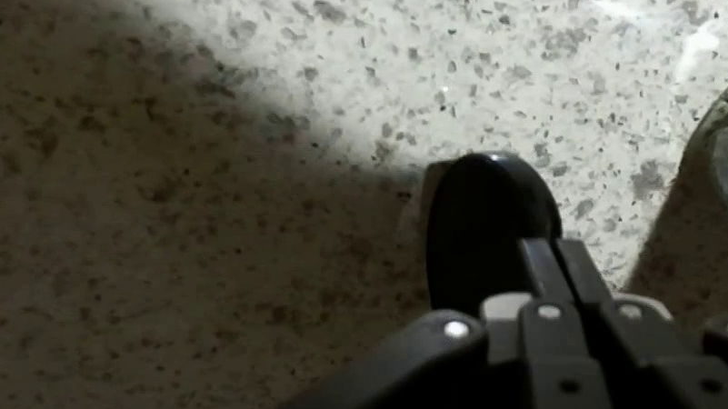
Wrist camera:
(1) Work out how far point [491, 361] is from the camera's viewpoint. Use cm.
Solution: Roughly 12.0 cm from the viewpoint.
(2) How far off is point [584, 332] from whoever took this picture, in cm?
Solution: About 12.6 cm from the camera.
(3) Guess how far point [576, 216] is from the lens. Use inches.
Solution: 10.1 in, roughly.
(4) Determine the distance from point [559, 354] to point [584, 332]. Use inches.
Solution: Somewhere around 0.9 in.
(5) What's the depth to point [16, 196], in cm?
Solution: Depth: 23.5 cm.
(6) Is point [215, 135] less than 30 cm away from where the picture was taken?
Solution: Yes
